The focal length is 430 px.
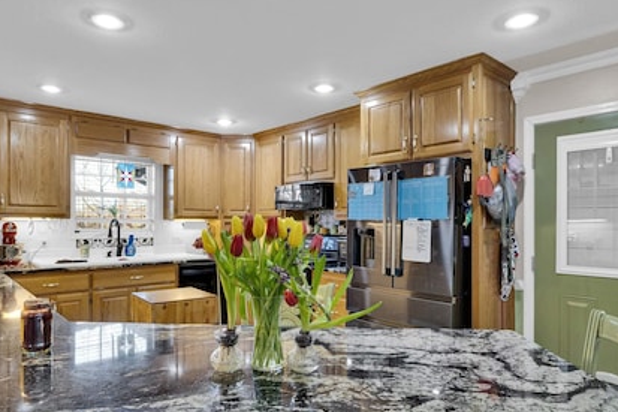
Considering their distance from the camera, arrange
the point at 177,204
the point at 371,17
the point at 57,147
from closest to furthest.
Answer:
the point at 371,17 < the point at 57,147 < the point at 177,204

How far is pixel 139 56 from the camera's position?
279 centimetres

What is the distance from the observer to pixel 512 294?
3.10m

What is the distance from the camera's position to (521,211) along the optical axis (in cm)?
311

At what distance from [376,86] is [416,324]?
5.96 feet

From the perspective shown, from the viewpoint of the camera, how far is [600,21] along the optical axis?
93.2 inches

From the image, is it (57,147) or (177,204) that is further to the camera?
(177,204)

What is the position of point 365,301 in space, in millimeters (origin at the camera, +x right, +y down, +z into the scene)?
(443, 759, 3303)

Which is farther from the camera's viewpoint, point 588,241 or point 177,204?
point 177,204

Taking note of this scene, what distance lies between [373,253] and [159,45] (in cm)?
204

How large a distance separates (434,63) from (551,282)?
171 centimetres

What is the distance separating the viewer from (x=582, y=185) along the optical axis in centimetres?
288

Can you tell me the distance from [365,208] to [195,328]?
2.06 metres

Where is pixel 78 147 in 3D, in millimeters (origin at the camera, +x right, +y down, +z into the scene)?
(-2227, -552, 4108)

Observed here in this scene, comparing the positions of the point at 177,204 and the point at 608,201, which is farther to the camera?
the point at 177,204

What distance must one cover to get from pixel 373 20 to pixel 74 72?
2.15m

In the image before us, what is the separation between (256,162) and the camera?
510cm

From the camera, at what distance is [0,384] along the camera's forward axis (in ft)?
3.12

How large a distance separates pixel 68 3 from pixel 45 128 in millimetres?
2187

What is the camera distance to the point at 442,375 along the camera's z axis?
3.47ft

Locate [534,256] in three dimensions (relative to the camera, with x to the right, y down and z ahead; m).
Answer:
(1.61, 0.37, 3.06)

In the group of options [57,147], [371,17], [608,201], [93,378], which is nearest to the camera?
[93,378]

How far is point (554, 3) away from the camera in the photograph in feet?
7.17
